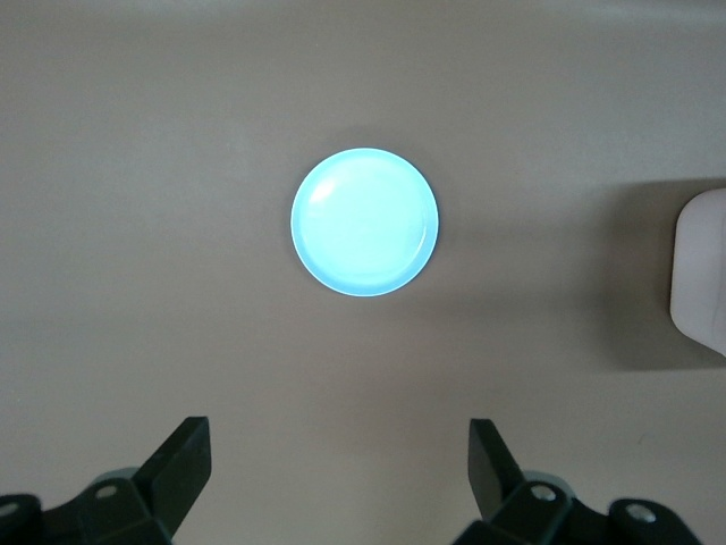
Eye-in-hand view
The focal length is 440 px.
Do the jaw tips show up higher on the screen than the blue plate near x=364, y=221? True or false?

False

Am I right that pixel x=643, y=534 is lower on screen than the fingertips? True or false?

True

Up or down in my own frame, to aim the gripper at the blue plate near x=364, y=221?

Up

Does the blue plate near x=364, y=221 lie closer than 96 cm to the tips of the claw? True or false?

True

